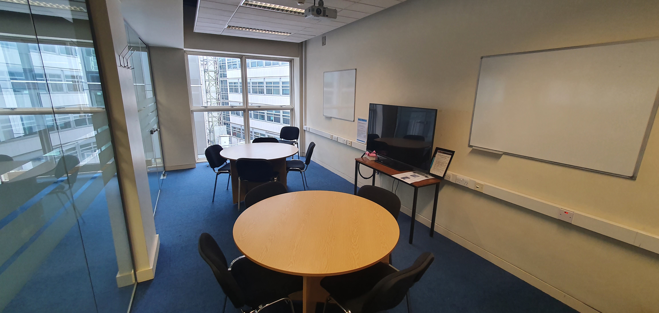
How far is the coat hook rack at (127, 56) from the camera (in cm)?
224.0
